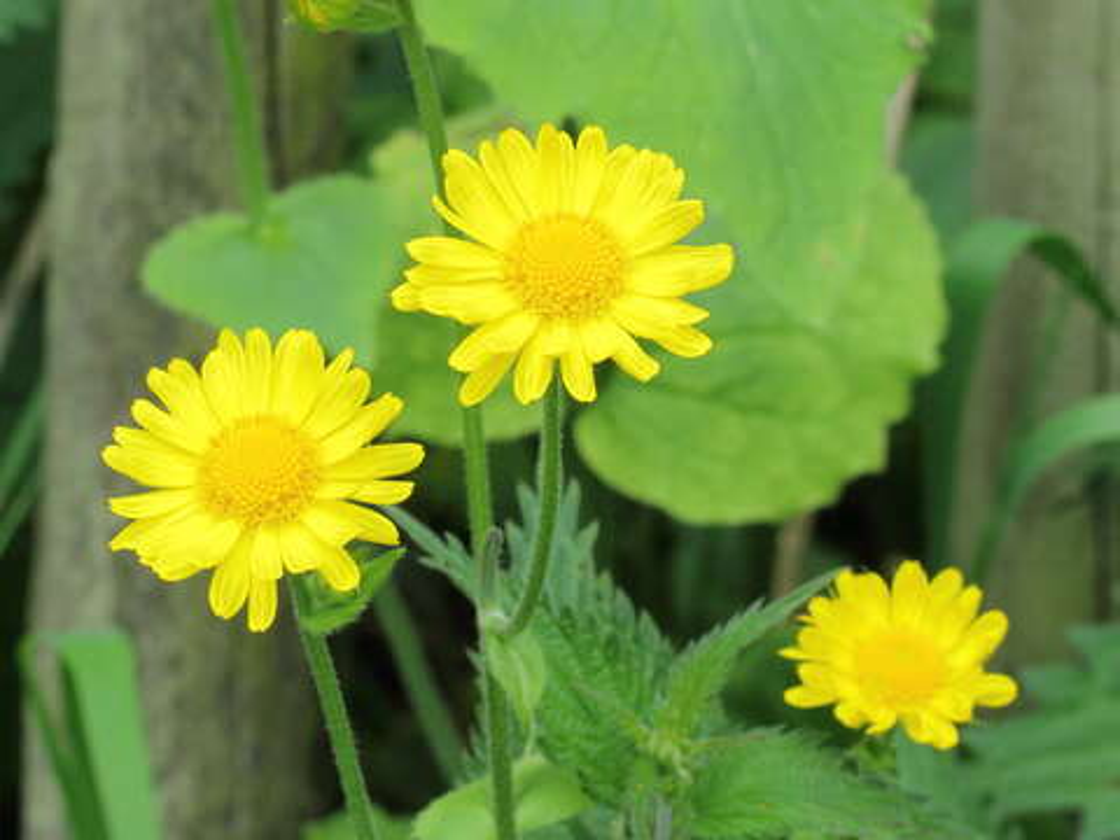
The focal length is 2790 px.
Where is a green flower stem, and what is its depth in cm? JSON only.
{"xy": [547, 507], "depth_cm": 39.2}
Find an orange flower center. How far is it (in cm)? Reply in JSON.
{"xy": [260, 472], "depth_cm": 40.1}
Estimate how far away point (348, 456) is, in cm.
39.5
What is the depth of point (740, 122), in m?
0.547
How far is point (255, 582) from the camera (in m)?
0.390
